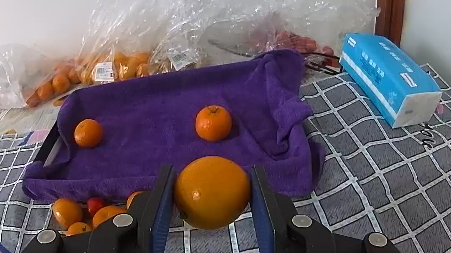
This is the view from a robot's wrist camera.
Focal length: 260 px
The purple towel at (145,117) is how far from the camera? 36.2 cm
From where this photo was taken, how far away is the blue tissue pack? 23.1 cm
Out of the smaller tangerine at (87,134) and the orange at (213,191), which is closer in? the orange
Give an estimate of the distance between the purple towel at (145,117) and the blue tissue pack at (406,95). 34.2 cm
The orange at (213,191): how wide? 3.3 cm
